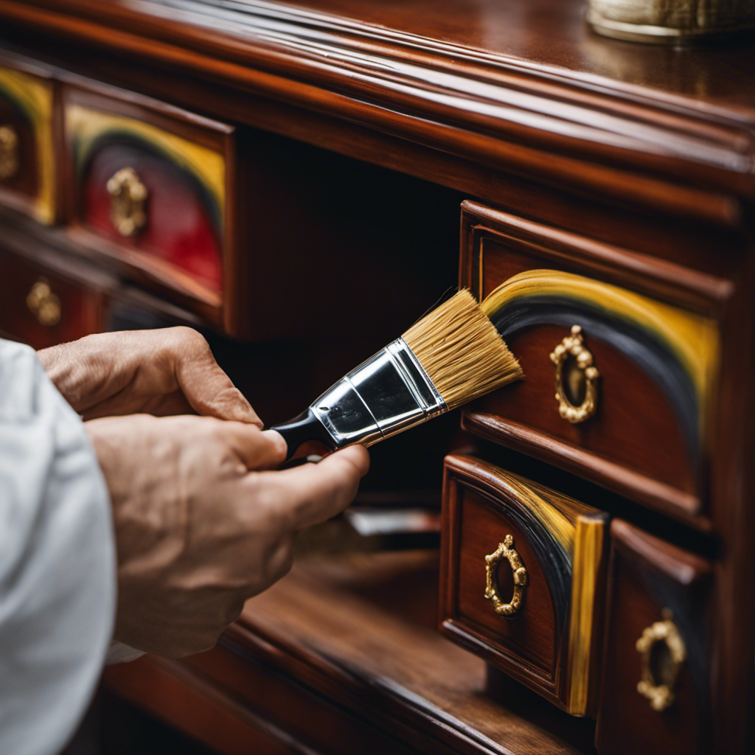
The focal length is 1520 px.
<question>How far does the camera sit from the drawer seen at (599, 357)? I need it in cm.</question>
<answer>66.8 cm</answer>
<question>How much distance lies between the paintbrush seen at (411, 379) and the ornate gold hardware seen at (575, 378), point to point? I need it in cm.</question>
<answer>8.7 cm</answer>
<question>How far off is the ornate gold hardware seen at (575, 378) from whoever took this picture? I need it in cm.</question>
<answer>68.4 cm</answer>
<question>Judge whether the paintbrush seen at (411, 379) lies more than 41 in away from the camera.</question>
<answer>no</answer>
